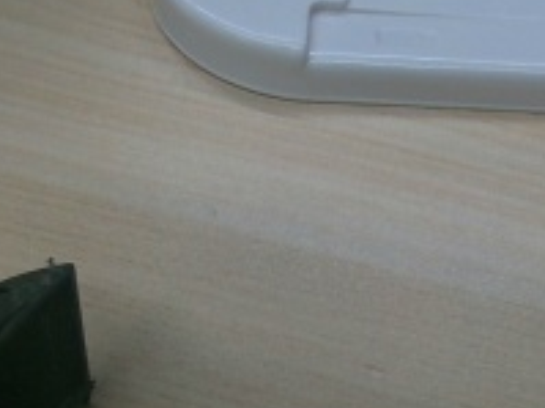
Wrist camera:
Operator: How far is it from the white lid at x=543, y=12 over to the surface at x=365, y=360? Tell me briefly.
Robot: Roughly 8.5 centimeters.
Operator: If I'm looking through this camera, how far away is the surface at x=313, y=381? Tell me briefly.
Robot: Depth: 9.5 centimeters.
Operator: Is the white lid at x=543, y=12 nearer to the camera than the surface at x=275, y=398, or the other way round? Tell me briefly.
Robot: The surface at x=275, y=398, I think.
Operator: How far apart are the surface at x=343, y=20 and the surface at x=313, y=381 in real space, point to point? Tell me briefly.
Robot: roughly 7.2 centimeters
